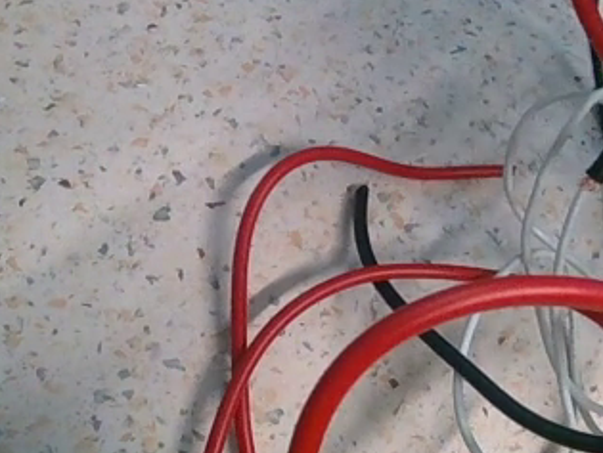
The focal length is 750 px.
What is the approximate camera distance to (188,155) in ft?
0.547

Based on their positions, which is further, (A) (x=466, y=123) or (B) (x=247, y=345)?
(A) (x=466, y=123)

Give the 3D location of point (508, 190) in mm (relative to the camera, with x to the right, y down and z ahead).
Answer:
(52, -9, 189)

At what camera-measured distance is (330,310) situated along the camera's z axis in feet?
0.531

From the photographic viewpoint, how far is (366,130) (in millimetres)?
184

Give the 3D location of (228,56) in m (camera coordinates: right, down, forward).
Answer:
(-0.018, -0.041, 0.181)

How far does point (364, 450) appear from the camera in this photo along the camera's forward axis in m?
0.151

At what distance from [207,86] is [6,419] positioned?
0.086 meters

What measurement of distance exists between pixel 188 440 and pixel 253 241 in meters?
0.045

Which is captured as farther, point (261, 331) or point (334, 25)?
point (334, 25)

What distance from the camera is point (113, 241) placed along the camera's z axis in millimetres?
153

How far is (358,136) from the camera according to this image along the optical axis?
0.600 ft

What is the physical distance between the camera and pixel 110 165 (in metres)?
0.160

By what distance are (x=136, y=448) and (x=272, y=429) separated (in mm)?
27

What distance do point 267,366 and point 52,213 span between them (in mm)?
54

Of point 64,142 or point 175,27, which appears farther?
point 175,27

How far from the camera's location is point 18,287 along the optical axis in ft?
0.471

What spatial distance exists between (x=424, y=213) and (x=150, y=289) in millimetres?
68

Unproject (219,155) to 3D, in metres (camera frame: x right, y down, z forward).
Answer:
(-0.019, -0.016, 0.169)

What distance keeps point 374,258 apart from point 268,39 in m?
0.063

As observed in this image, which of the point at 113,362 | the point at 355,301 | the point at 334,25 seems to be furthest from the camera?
the point at 334,25

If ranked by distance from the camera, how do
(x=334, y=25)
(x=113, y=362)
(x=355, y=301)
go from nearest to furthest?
(x=113, y=362) → (x=355, y=301) → (x=334, y=25)

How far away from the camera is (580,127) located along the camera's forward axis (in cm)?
20.7
